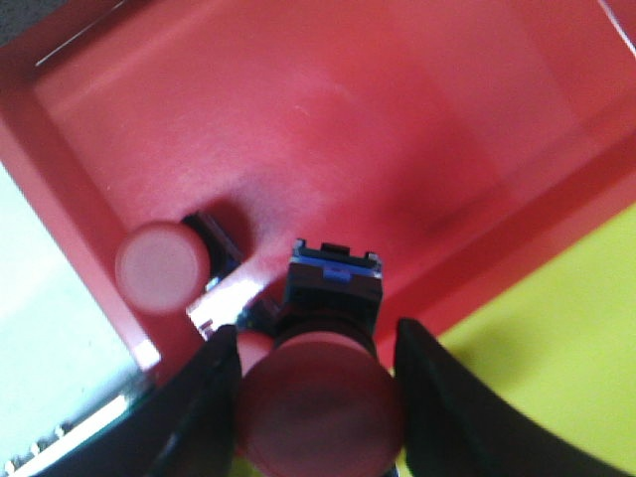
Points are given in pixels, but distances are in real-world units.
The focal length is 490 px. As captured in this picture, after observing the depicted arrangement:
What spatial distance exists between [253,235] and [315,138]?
65 mm

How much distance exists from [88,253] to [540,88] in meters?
0.256

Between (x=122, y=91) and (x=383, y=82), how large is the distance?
0.479 feet

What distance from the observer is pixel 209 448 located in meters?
0.082

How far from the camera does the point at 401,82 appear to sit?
0.894ft

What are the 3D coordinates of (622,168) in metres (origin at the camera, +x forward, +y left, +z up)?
(0.248, -0.154, 0.029)

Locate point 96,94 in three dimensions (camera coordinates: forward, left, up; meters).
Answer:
(0.278, 0.123, 0.074)

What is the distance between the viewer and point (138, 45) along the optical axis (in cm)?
27.5

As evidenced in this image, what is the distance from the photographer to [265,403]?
9.7 cm

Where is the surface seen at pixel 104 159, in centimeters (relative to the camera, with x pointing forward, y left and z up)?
(27.9, 11.9, 3.8)

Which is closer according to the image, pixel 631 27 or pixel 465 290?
pixel 465 290

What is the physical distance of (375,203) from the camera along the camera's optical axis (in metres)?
0.275

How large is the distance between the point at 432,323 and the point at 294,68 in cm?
15.7

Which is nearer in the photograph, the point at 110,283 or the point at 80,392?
the point at 110,283

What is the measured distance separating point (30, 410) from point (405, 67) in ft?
0.954

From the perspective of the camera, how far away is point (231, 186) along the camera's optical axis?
0.277 meters

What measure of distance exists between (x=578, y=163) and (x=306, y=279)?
0.679 feet

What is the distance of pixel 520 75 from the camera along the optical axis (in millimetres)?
270

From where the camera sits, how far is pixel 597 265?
27.4 centimetres

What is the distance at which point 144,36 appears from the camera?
275 mm

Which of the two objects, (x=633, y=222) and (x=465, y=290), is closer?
(x=465, y=290)
